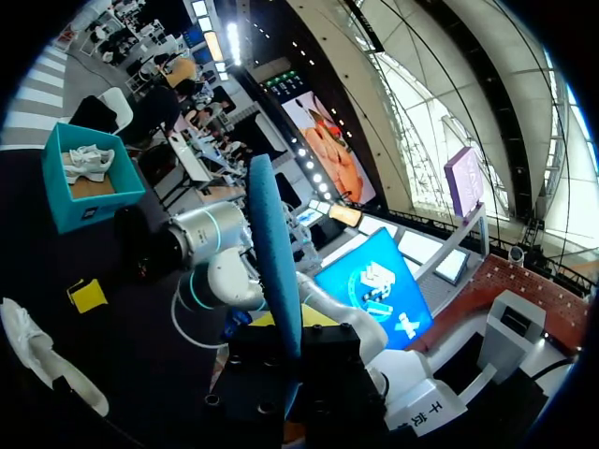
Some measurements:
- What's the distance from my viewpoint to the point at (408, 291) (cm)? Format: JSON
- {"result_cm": 133.3}
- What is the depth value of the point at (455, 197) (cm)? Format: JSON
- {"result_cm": 154.1}
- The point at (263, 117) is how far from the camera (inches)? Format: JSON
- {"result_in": 242.9}
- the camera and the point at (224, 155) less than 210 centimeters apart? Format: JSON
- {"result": false}
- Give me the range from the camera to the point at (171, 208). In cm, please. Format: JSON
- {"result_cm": 227.7}
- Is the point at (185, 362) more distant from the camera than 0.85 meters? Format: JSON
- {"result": false}
